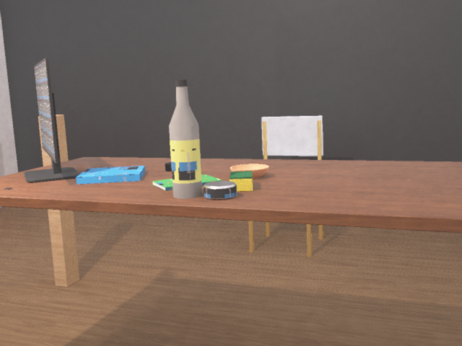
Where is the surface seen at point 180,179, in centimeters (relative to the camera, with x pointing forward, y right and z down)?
(136.3, -13.0, 1.6)

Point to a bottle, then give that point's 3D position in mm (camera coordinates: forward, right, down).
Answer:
(185, 147), at (1347, -116, -65)

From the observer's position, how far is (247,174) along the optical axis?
145.7 centimetres

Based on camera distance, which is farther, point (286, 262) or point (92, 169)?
point (286, 262)

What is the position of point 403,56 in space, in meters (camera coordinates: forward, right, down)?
(3.951, 1.273, -0.862)

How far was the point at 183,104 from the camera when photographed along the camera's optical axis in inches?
53.21

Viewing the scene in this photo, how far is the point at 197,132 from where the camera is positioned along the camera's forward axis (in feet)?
4.47

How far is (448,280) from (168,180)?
1932mm

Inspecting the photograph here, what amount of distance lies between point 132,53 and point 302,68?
153.7cm

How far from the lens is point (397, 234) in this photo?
3.72m

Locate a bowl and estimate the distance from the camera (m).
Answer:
(255,173), 1.583 m

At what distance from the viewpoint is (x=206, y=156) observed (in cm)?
464.1

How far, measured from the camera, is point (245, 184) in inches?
56.00

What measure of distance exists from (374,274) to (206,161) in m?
1.47

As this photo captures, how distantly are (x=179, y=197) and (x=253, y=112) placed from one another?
10.229ft

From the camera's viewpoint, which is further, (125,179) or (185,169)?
(125,179)

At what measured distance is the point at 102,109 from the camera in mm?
4917

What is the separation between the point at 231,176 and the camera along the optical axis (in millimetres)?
1423
